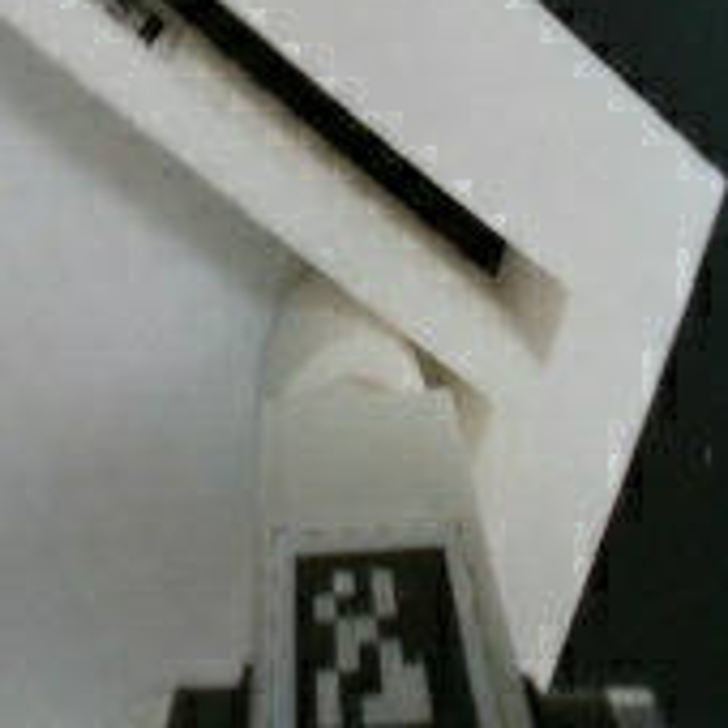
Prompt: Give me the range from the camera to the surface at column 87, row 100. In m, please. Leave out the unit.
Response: 0.125

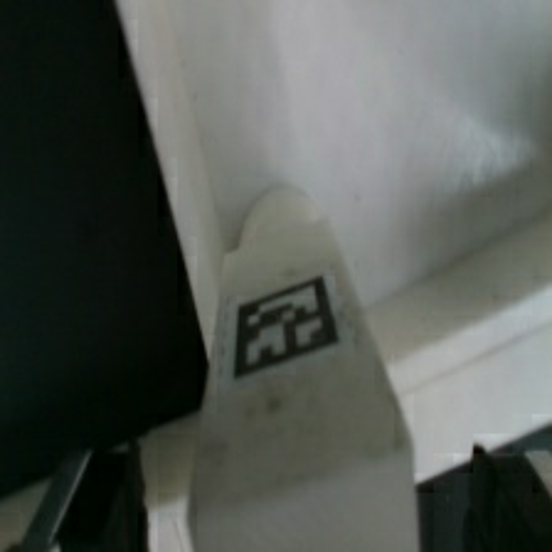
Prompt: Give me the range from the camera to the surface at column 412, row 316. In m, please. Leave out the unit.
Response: 0.132

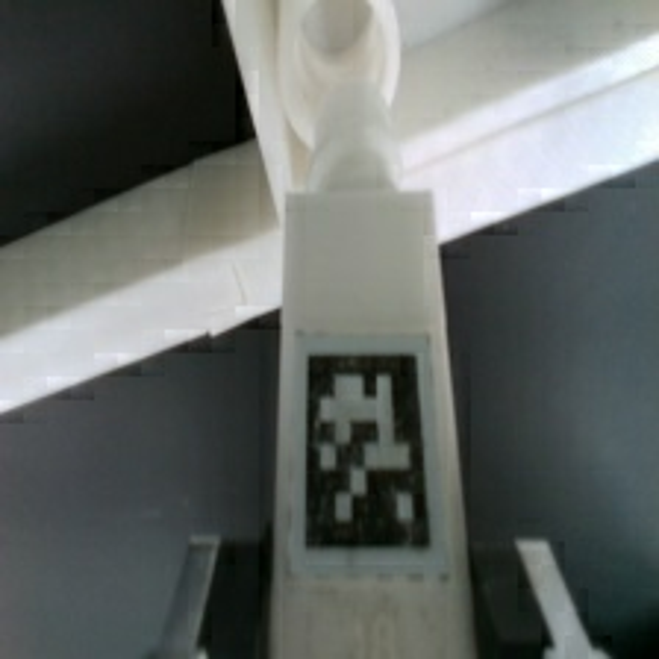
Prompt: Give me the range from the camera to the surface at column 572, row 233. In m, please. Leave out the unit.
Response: 0.202

